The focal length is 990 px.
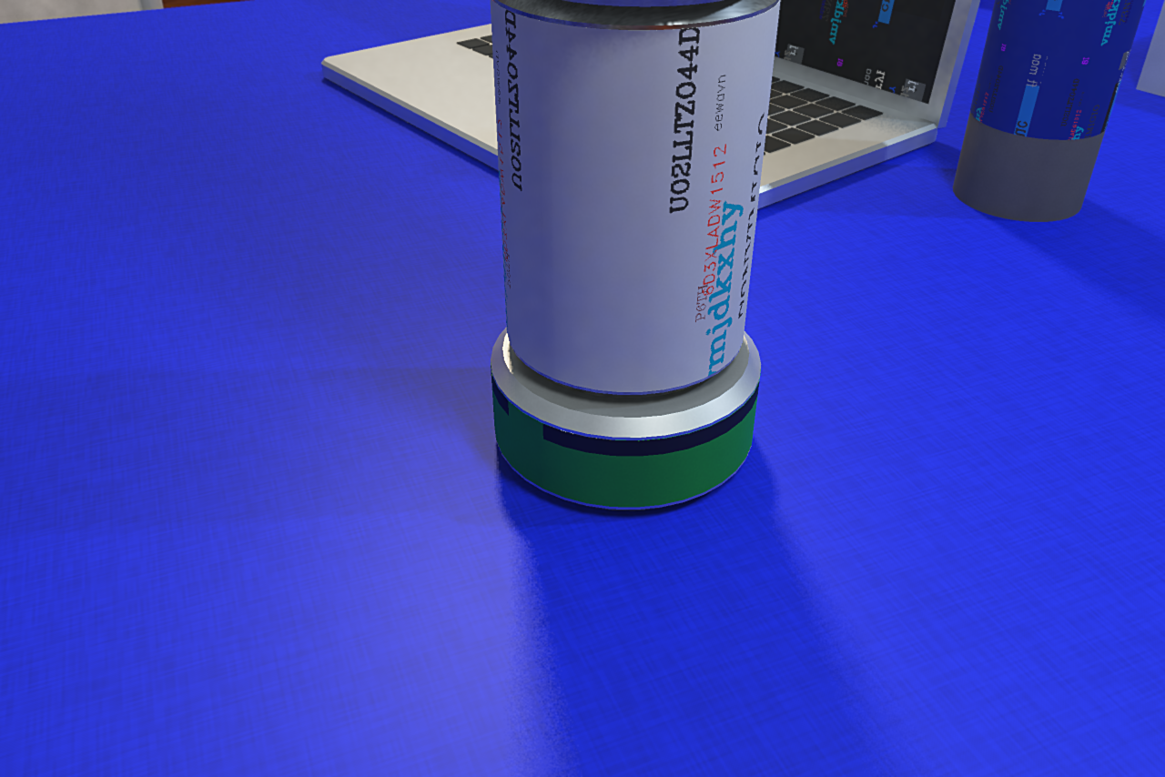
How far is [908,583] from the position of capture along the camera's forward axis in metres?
0.28

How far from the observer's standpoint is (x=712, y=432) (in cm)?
28.8

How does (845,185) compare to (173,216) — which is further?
(845,185)

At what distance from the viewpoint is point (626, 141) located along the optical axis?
24.0 cm

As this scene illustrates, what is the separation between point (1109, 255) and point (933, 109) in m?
0.14

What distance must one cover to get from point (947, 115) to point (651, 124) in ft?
1.20

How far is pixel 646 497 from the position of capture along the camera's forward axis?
0.960 ft

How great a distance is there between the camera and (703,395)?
290 millimetres

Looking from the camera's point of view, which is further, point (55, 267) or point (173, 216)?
point (173, 216)

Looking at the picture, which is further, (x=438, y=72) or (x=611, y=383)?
(x=438, y=72)

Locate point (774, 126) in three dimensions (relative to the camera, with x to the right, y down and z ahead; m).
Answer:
(0.103, -0.140, 0.533)

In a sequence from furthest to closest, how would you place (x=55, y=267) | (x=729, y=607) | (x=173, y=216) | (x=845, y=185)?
(x=845, y=185), (x=173, y=216), (x=55, y=267), (x=729, y=607)

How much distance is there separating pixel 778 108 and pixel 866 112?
0.159 feet

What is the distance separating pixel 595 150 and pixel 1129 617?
7.39 inches

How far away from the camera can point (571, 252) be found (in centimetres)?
26.1

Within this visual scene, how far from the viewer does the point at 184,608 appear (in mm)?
268

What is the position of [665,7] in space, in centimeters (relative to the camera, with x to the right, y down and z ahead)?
(1.9, -8.6, 22.6)

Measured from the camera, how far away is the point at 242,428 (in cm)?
33.4

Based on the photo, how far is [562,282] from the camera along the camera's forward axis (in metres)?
0.27

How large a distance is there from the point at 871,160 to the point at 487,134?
201 mm

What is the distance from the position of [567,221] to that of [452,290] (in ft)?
0.54

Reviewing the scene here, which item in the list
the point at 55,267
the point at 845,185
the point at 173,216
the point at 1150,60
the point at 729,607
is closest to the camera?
the point at 729,607

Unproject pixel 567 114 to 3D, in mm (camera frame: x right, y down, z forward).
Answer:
(-4, -66, 240)
